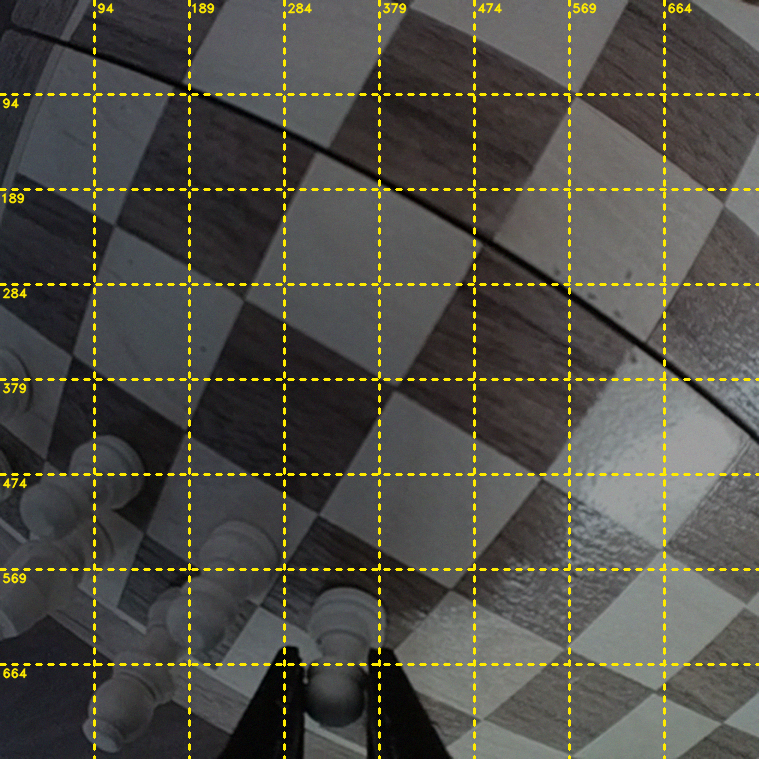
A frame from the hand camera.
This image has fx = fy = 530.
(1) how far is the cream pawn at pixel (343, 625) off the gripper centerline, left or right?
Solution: Right 0.001 m
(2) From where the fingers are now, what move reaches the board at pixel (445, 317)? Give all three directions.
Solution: Right 0.017 m, up 0.063 m, forward 0.020 m
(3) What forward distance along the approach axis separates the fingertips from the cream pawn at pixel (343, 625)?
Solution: 0.007 m
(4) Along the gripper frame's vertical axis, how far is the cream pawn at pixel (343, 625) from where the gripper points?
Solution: Up 0.006 m
